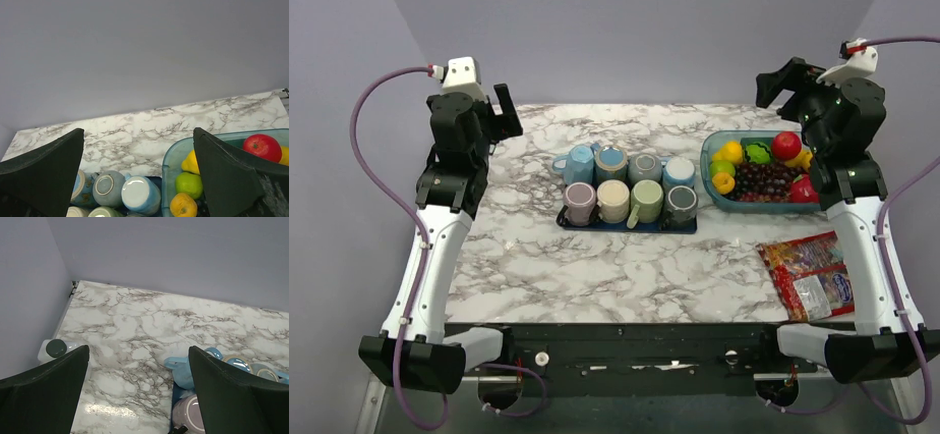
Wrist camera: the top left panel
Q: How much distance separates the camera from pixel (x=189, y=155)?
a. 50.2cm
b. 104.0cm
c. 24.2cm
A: a
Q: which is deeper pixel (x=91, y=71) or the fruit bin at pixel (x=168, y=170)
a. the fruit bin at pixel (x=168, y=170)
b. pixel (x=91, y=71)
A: b
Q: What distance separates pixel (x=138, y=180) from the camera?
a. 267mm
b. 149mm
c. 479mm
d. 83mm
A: c
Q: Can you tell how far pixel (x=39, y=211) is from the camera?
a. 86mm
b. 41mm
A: a
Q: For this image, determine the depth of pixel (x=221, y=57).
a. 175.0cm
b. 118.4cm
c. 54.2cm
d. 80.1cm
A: c
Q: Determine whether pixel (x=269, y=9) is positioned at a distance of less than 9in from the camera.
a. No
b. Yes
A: a
